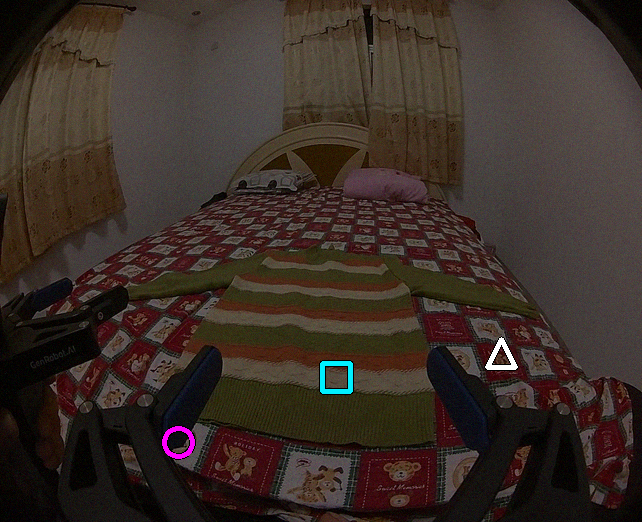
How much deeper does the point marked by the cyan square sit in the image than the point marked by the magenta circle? about 270 millimetres
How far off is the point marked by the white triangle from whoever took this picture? about 340 millimetres
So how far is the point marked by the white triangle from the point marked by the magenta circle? about 469 millimetres
